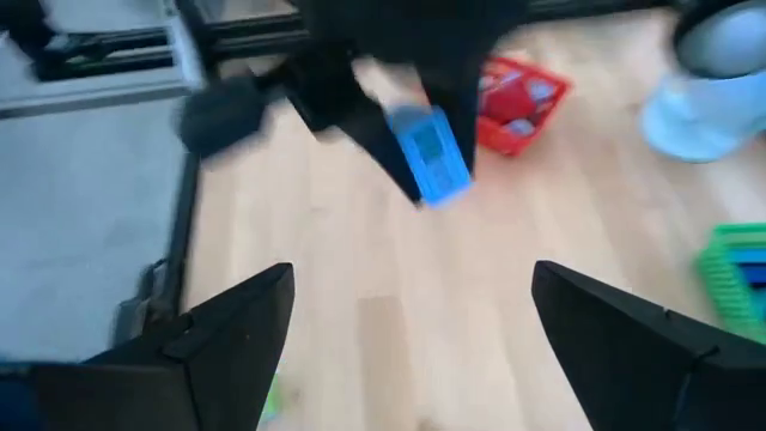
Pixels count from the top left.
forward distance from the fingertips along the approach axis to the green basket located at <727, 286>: 22 cm.
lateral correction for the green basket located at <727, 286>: Right.
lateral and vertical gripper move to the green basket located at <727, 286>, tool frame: Right by 31 cm, then down by 13 cm.
